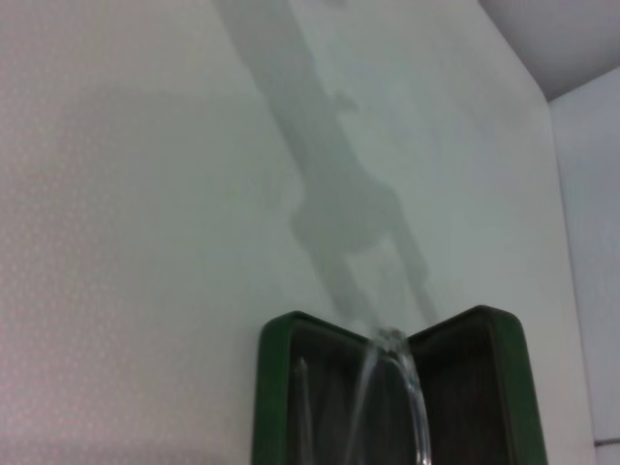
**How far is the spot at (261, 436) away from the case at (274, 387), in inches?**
0.7 inches

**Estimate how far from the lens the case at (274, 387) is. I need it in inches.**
8.2 inches

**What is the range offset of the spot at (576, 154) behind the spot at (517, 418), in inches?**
14.6 inches

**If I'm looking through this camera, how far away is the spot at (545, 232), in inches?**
19.9 inches

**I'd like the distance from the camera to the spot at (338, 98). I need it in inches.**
12.8 inches

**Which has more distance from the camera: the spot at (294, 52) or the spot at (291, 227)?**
The spot at (294, 52)

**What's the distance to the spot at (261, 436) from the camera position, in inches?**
8.0 inches

